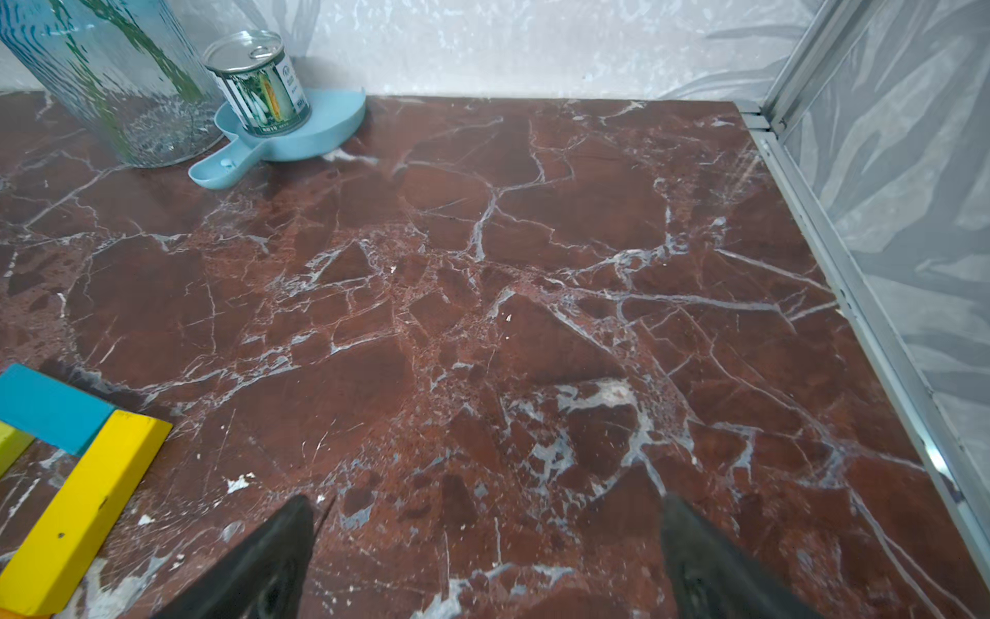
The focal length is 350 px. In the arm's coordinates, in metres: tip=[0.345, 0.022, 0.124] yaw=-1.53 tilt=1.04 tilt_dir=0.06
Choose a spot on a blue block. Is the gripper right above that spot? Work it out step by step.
Blue block: at (80, 411)
Where the gripper would land: (491, 533)
Error right in the image ≈ -0.256 m
Error up in the image ≈ 0.057 m
Image right, in the arm's axes = (cos(yaw), sin(yaw)) = (cos(-1.53), sin(-1.53)) = (0.041, -0.999)
Image up, in the arm's axes = (-sin(yaw), cos(yaw)) = (0.999, 0.041)
Move = error right × image right + error up × image up = -0.256 × (0.041, -0.999) + 0.057 × (0.999, 0.041) = (0.046, 0.258) m
New position = tip + move = (0.345, 0.022) + (0.046, 0.258) = (0.391, 0.280) m
Distance to move = √(0.046² + 0.258²) = 0.262 m
Lined up (within 0.02 m)? 0.262 ≥ 0.02, so no
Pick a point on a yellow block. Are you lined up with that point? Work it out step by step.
Yellow block: at (70, 514)
Where the gripper would land: (491, 533)
Error right in the image ≈ -0.227 m
Error up in the image ≈ 0.005 m
Image right, in the arm's axes = (cos(yaw), sin(yaw)) = (cos(-1.53), sin(-1.53)) = (0.041, -0.999)
Image up, in the arm's axes = (-sin(yaw), cos(yaw)) = (0.999, 0.041)
Move = error right × image right + error up × image up = -0.227 × (0.041, -0.999) + 0.005 × (0.999, 0.041) = (-0.004, 0.227) m
New position = tip + move = (0.345, 0.022) + (-0.004, 0.227) = (0.341, 0.249) m
Distance to move = √((-0.004)² + 0.227²) = 0.227 m
Lined up (within 0.02 m)? 0.227 ≥ 0.02, so no
